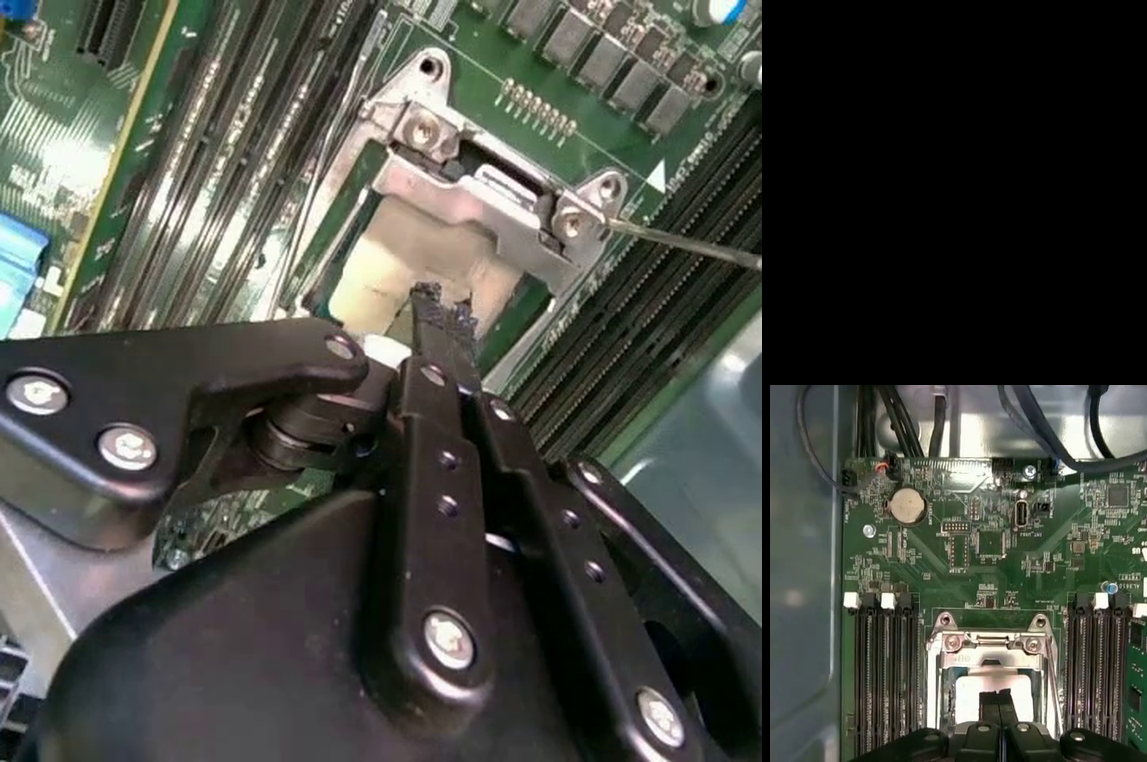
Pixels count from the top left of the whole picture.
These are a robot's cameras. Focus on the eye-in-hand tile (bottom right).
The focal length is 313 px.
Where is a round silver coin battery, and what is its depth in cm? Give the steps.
Position in the image: (907, 504)
Edges: (894, 493), (919, 518)
Span in the image = √((919 − 894)² + (518 − 493)²) = 35 px
Physical span ≈ 2.1 cm
Depth = focal length × physical span ÷ span in the image = 313 × 2.1 ÷ 35 = 18.8 cm
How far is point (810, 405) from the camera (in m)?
0.152
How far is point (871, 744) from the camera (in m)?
0.184
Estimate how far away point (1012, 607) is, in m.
0.183
